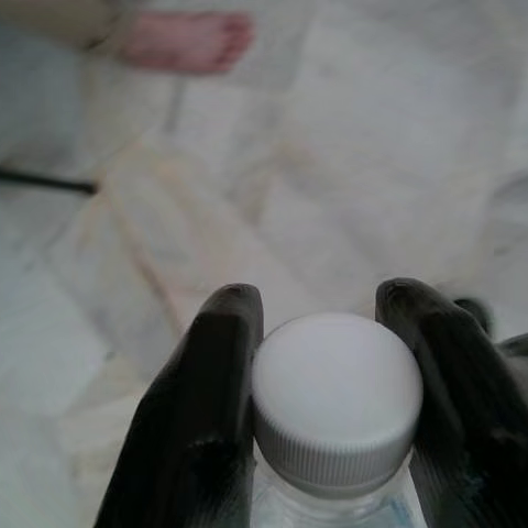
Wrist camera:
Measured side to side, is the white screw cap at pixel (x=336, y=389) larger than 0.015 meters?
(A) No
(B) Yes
B
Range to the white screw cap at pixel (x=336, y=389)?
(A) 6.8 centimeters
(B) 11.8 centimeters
A
